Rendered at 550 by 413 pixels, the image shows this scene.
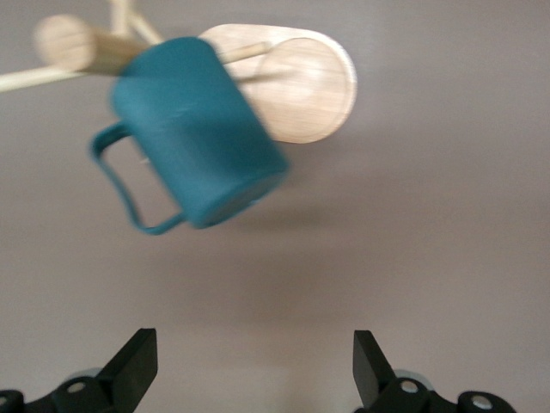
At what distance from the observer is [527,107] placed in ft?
1.396

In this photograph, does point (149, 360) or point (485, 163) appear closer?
point (149, 360)

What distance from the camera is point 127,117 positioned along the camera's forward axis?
0.645 feet

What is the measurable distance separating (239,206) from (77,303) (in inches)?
18.86

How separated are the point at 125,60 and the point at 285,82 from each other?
0.857 ft

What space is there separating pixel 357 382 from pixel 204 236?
39.0 centimetres

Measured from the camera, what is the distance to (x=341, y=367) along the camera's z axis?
0.574 meters

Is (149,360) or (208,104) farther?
(208,104)

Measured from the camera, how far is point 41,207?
1.632ft

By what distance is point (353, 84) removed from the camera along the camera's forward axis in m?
0.417

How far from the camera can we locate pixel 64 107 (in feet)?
1.472

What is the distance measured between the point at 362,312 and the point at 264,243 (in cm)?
19.7

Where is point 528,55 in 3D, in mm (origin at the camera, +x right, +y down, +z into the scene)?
(308, -190, 406)

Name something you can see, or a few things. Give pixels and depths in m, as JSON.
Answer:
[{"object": "cup", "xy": [193, 129], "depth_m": 0.186}]

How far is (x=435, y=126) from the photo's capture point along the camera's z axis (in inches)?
17.23

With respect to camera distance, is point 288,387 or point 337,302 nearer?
point 337,302

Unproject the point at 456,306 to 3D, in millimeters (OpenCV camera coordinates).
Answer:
(285, 154, 526)

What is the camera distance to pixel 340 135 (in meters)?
0.447
